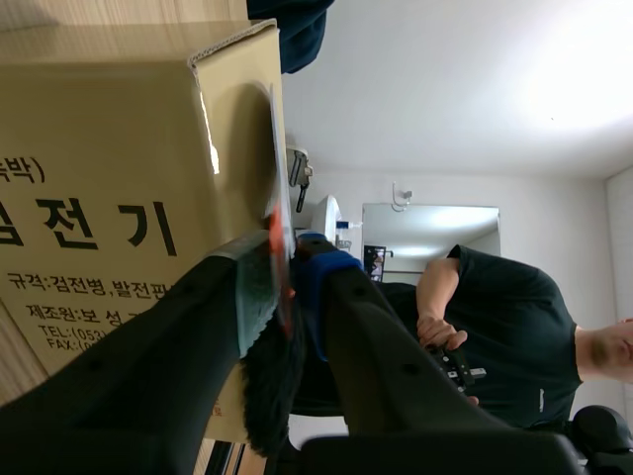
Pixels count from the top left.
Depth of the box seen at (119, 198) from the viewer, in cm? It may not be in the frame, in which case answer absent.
Estimated at 11.8 centimeters.
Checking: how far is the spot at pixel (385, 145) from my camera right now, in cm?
It's about 212.8 centimeters away.
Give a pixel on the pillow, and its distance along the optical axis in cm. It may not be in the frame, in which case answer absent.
absent
